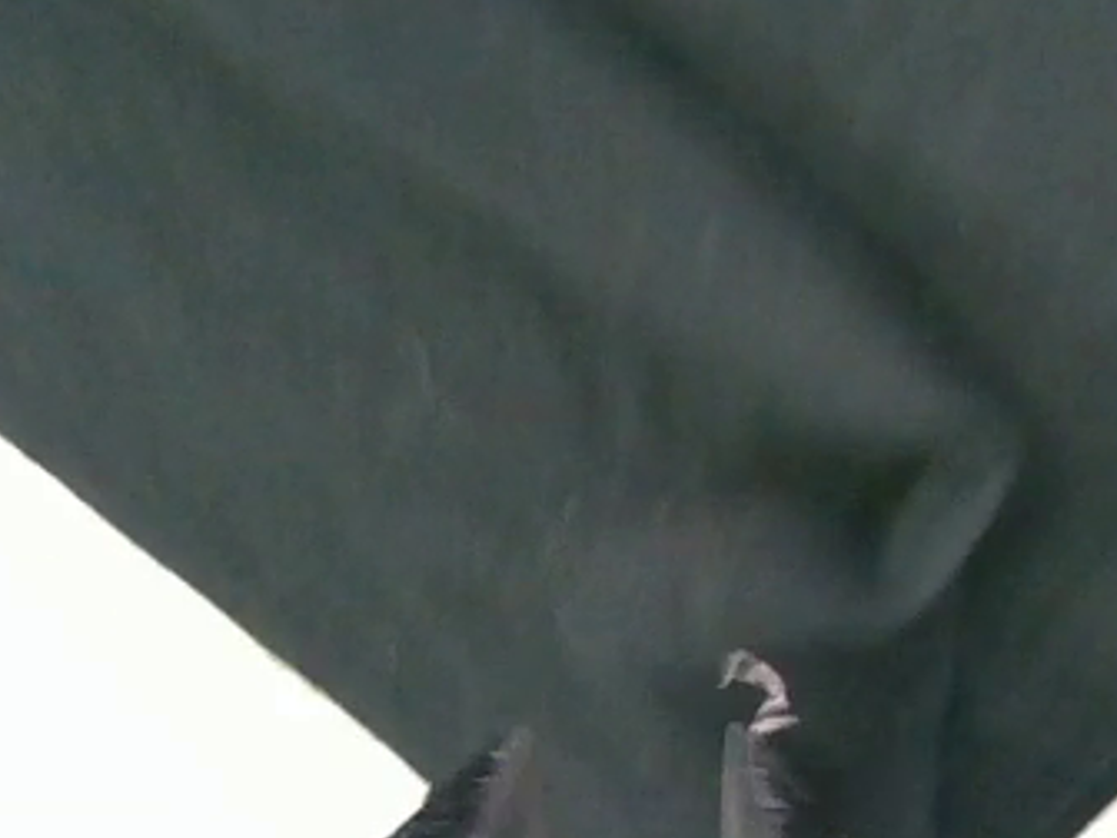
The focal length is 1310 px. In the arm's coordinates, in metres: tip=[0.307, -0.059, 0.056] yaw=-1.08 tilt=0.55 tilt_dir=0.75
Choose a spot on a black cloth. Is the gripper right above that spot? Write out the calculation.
Black cloth: pixel (932, 257)
Where the gripper would land: (689, 629)
Error right in the image ≈ 0.031 m
Error up in the image ≈ 0.052 m
Image right, in the arm's axes = (cos(yaw), sin(yaw)) = (cos(-1.08), sin(-1.08)) = (0.471, -0.882)
Image up, in the arm's axes = (-sin(yaw), cos(yaw)) = (0.882, 0.471)
Move = error right · image right + error up · image up = 0.031 · (0.471, -0.882) + 0.052 · (0.882, 0.471) = (0.060, -0.003) m
Goal = tip + move = (0.307, -0.059) + (0.060, -0.003) = (0.367, -0.062) m
Distance to move = √(0.060² + (-0.003)²) = 0.060 m
Lined up (within 0.02 m)? 0.060 ≥ 0.02, so no
